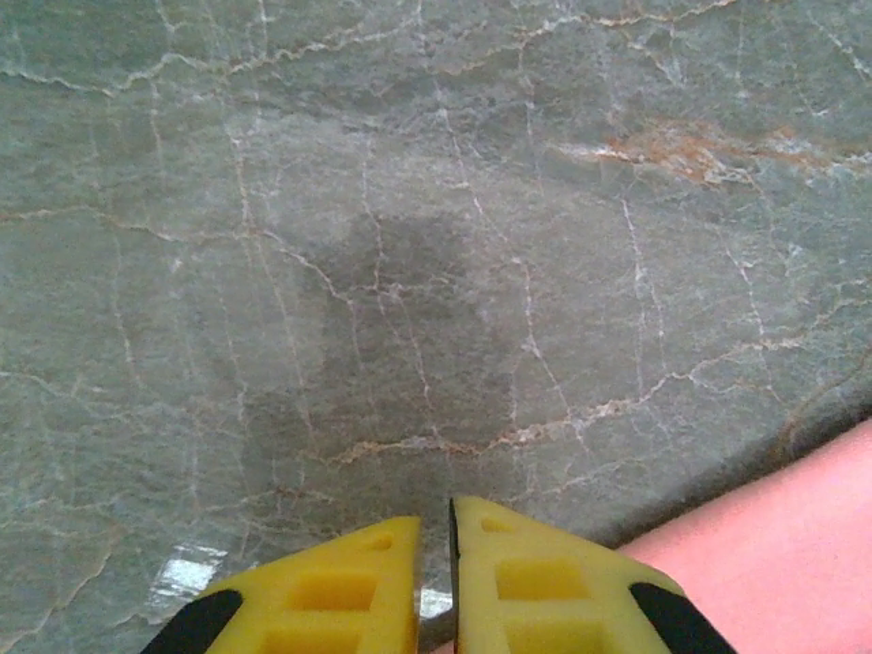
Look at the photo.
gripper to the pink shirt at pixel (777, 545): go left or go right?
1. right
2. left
1
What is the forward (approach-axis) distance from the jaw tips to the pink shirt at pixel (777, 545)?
0.9 centimetres
